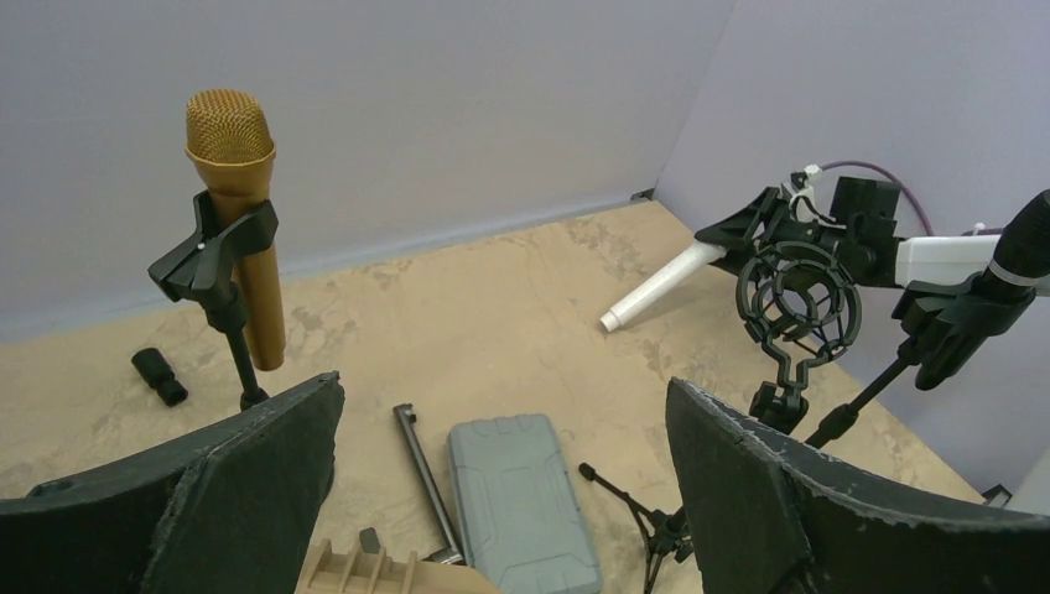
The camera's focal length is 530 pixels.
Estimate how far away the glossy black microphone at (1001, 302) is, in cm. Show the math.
True size: about 4.4 cm
Opposite edges: (973, 281), (1019, 315)
Size in pixels = sqrt((1019 - 973)^2 + (315 - 281)^2) = 57 px
Distance = focal length * true size / size in pixels = 530 * 4.4 / 57 = 40.9 cm
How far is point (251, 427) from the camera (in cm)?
10.0
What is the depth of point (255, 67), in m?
0.558
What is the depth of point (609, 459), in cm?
63.9
